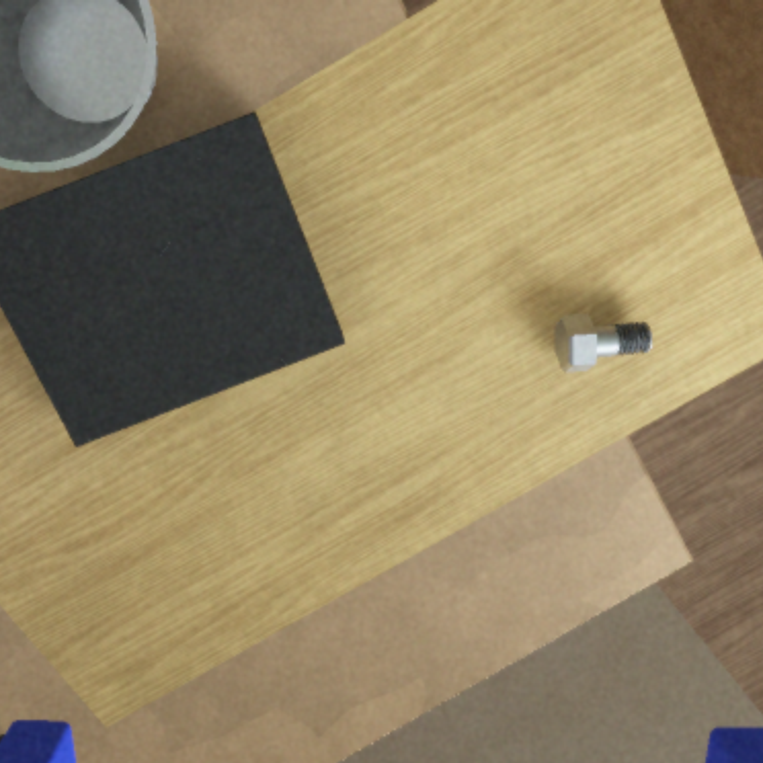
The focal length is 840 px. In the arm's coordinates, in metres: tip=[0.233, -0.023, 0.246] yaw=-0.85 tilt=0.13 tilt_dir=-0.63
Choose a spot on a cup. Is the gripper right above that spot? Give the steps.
Cup: at (23, 74)
Spot straight below the gripper: (310, 285)
Offset right in the picture: about -0.116 m
Offset up in the picture: about 0.086 m
Picture right, in the arm's axes = (cos(yaw), sin(yaw)) = (cos(-0.85), sin(-0.85)) = (0.660, -0.751)
Picture up, in the arm's axes = (-sin(yaw), cos(yaw)) = (0.751, 0.660)
Move = offset right * picture right + offset up * picture up = -0.116 * (0.660, -0.751) + 0.086 * (0.751, 0.660) = (-0.012, 0.144) m
New position = tip + move = (0.233, -0.023) + (-0.012, 0.144) = (0.221, 0.121) m
Length of the move = sqrt((-0.012)^2 + 0.144^2) = 0.144 m
Lined up (within 0.02 m)? 0.144 >= 0.02, so no
